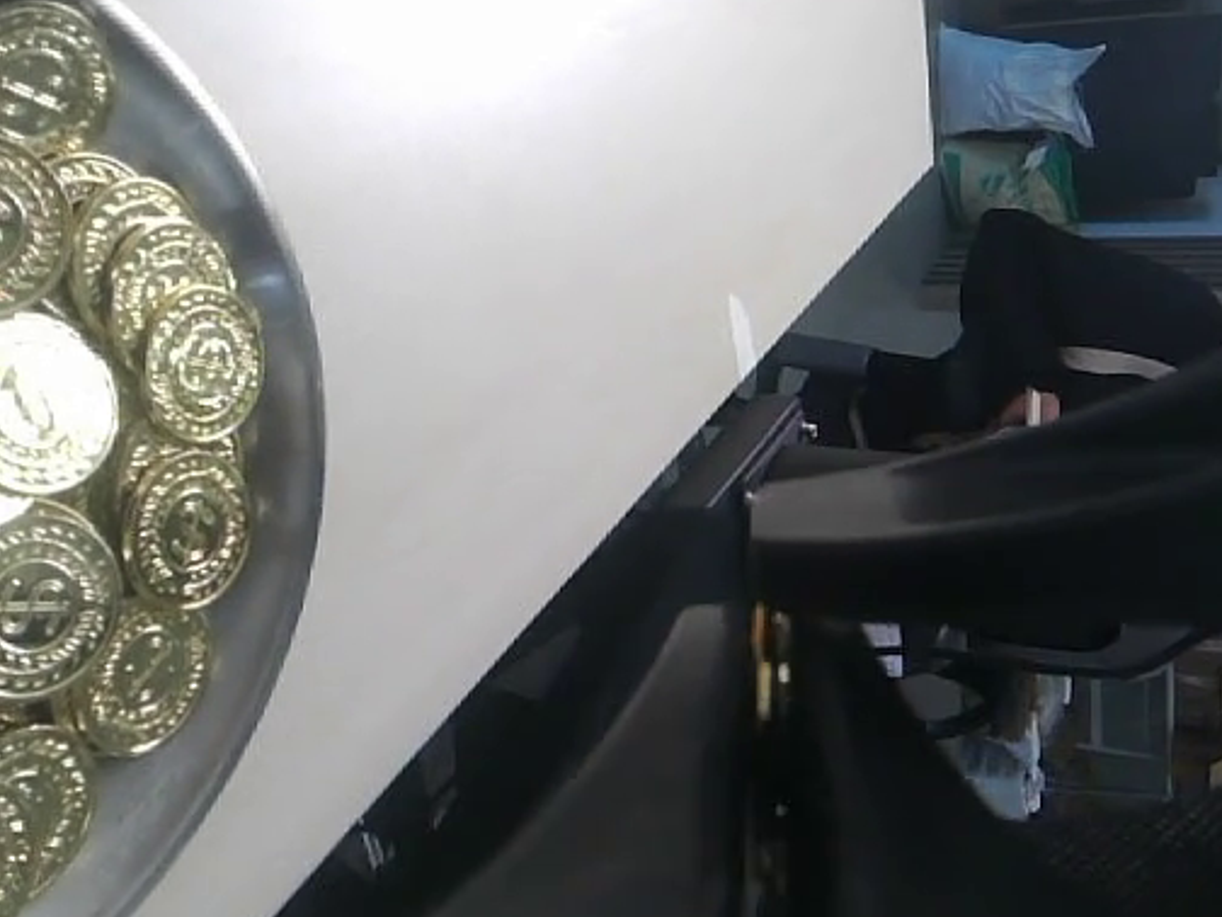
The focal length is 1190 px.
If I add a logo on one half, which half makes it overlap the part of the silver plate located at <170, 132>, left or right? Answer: Left.
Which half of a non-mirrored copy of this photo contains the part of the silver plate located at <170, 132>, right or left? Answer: Left.
